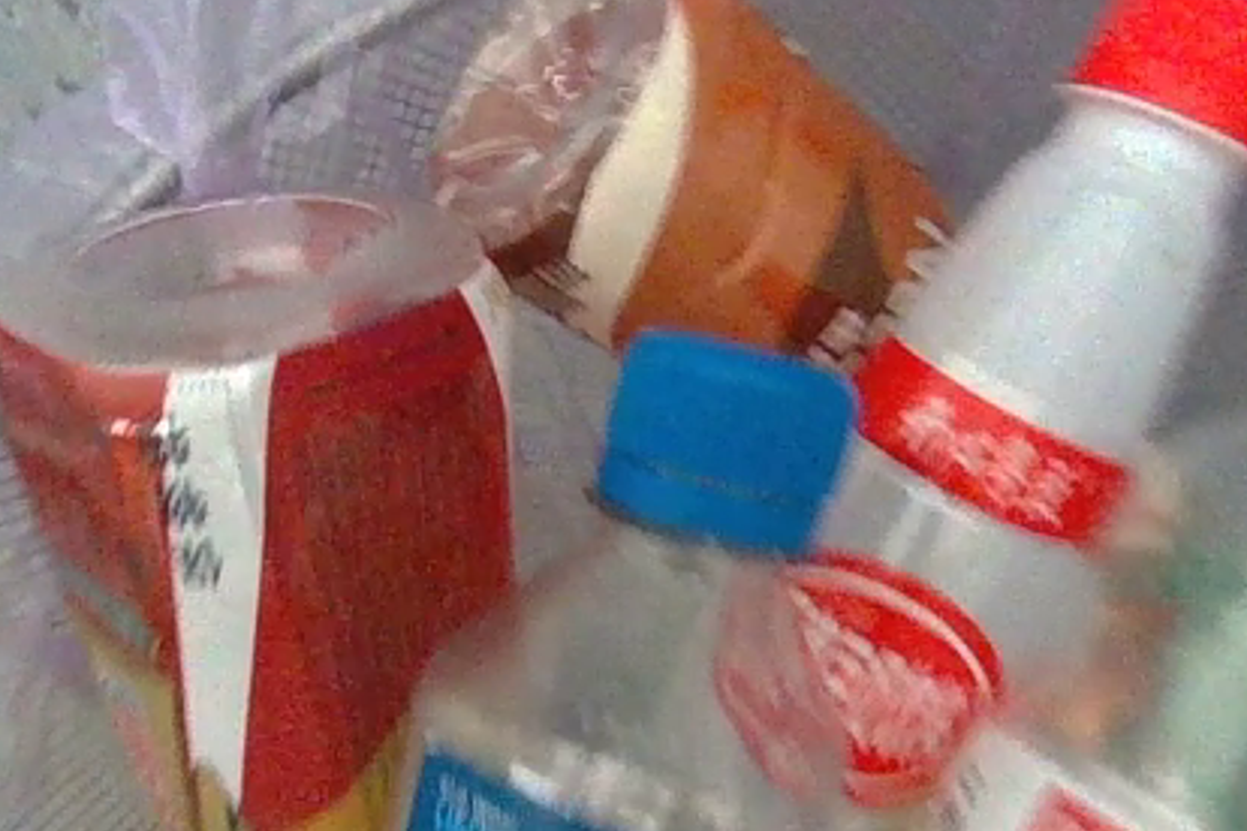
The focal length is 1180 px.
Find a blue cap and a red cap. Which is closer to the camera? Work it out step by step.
Blue cap: at (724, 432), depth ~ 13.8 cm
Red cap: at (1200, 49), depth ~ 15.9 cm
Depths: 13.8 < 15.9
Answer: blue cap
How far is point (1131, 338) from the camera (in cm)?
16.3
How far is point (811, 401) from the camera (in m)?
0.14
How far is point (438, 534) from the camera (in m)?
0.17
